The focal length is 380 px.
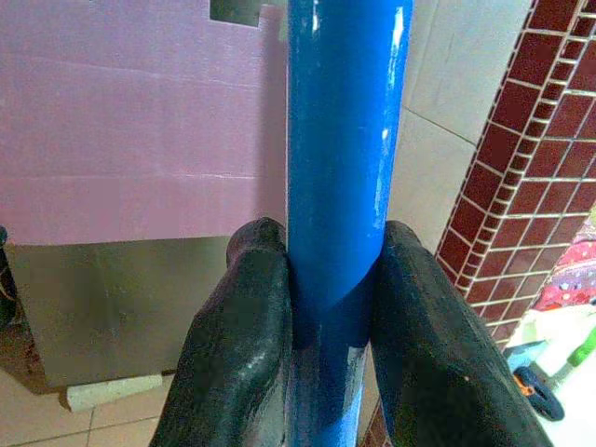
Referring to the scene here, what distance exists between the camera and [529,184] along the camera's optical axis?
421mm

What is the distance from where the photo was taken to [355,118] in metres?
0.06

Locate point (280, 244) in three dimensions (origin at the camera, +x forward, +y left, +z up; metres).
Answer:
(0.082, 0.004, -0.007)

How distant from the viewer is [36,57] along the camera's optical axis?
1.660ft

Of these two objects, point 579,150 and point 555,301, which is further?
point 555,301

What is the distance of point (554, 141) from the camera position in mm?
398

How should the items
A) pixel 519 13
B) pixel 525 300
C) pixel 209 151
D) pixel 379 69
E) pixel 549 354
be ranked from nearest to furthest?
1. pixel 379 69
2. pixel 519 13
3. pixel 525 300
4. pixel 209 151
5. pixel 549 354

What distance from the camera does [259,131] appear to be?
25.40 inches

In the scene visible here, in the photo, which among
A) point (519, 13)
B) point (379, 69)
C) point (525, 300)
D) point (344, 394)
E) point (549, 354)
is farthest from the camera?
point (549, 354)

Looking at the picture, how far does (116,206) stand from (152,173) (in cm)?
8.5

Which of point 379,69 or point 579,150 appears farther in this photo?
point 579,150

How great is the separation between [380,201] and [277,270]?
2.4 cm

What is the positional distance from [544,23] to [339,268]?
435mm

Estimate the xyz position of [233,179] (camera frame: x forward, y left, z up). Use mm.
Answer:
(670, 117, 64)

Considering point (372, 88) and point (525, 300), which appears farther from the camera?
point (525, 300)

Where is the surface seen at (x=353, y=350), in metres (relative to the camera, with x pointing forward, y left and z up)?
(0.083, -0.012, -0.031)

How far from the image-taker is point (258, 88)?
2.006ft

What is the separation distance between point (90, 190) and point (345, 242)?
0.64m

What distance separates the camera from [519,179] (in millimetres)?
412

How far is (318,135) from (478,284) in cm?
49.7

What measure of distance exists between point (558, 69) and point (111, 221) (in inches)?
26.03

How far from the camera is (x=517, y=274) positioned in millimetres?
504

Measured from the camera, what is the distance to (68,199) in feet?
1.98
